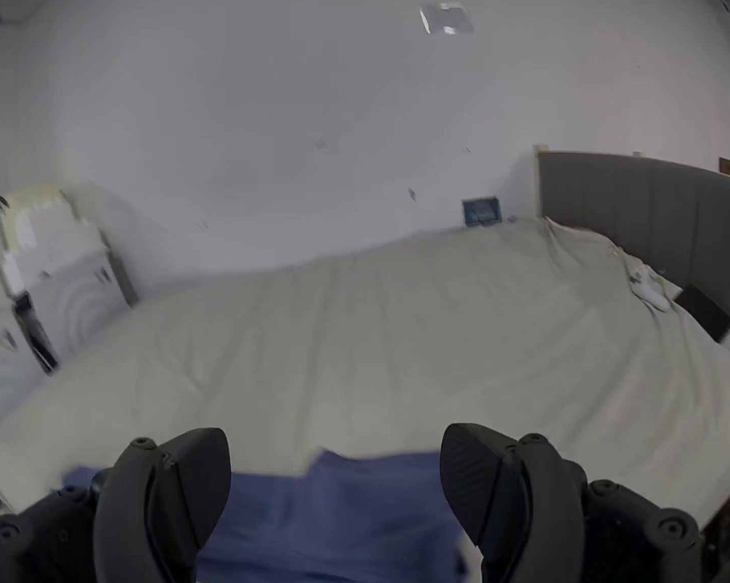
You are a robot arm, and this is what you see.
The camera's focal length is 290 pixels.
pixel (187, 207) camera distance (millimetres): 1170
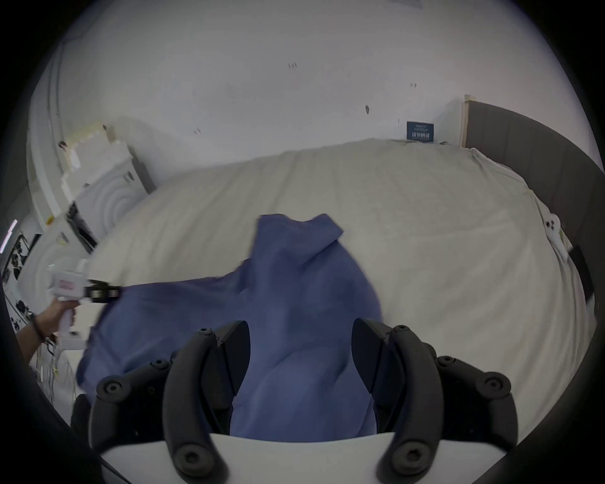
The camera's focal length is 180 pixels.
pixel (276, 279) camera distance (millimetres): 250
